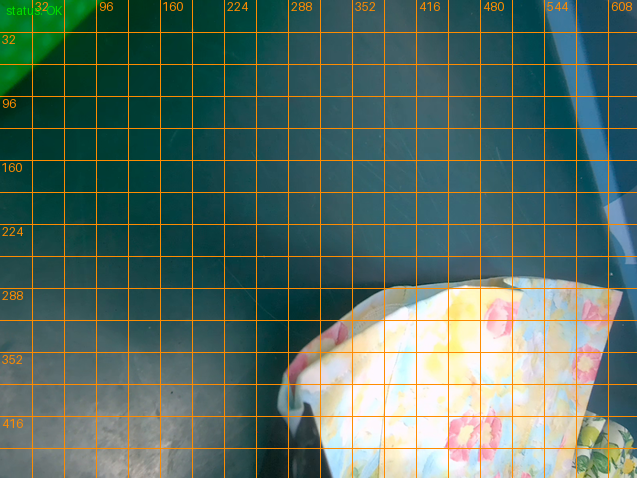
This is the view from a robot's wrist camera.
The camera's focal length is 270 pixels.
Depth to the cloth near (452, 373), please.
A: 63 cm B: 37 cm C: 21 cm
C
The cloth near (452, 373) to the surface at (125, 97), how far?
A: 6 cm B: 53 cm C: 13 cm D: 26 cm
D
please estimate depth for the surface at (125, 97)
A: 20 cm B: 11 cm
B
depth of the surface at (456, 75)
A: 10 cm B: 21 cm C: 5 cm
B
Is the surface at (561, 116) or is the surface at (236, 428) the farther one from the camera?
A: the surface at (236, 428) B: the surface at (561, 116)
B
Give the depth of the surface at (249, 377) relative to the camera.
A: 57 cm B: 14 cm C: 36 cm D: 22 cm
B
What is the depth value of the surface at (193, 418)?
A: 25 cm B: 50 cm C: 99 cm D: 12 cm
D
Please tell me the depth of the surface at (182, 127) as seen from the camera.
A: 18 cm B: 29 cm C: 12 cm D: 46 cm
C
